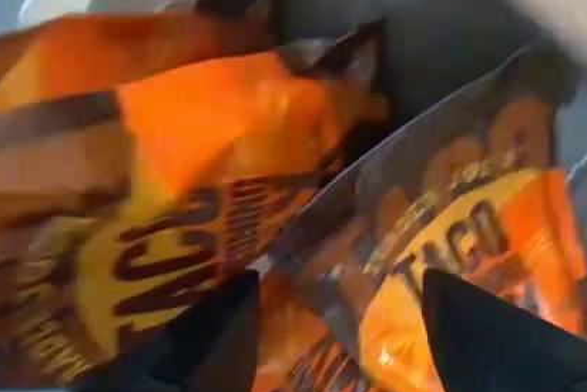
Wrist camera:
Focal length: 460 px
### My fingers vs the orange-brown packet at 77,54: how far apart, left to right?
About 1.6 inches left, I think.

